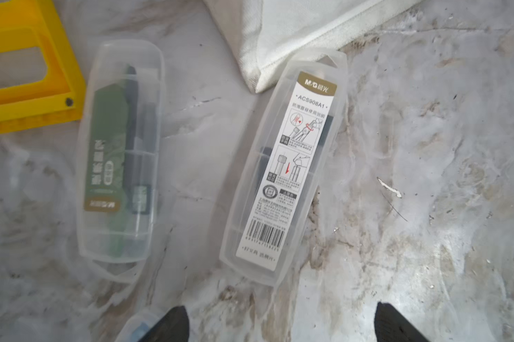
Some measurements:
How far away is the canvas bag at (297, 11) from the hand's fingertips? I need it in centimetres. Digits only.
13.7

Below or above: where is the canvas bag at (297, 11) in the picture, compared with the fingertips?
above

